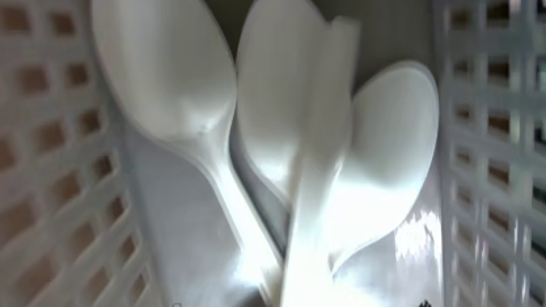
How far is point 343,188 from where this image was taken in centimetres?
13.9

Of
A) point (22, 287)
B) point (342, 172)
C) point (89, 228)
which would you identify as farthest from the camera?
point (342, 172)

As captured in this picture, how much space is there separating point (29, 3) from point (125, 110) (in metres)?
0.041

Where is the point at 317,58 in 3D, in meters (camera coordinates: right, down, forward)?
(0.014, -0.029, 0.132)

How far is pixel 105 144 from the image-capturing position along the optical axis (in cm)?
13.3

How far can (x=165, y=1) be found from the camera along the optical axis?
0.437ft

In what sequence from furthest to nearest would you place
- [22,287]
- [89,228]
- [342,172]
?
[342,172], [89,228], [22,287]

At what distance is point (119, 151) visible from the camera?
0.141 metres

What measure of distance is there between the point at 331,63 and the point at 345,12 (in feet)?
0.053

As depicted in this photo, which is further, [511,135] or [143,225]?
[143,225]

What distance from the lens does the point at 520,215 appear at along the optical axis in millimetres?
100

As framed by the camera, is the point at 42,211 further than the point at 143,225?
No

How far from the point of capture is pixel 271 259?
15.2 centimetres

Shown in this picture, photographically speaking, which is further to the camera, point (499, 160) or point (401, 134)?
point (401, 134)

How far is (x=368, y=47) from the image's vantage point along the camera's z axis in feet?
0.439

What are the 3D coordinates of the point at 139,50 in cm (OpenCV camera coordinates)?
(-4.1, -3.1, 13.7)

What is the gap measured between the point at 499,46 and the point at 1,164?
11.5cm

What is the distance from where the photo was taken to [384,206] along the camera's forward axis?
0.462 ft

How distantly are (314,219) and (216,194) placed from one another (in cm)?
3.5

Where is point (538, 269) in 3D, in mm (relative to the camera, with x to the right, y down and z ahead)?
(63, 27, 95)

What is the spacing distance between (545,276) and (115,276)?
0.115 m

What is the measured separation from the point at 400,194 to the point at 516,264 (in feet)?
0.143

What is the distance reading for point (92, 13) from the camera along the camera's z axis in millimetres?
135
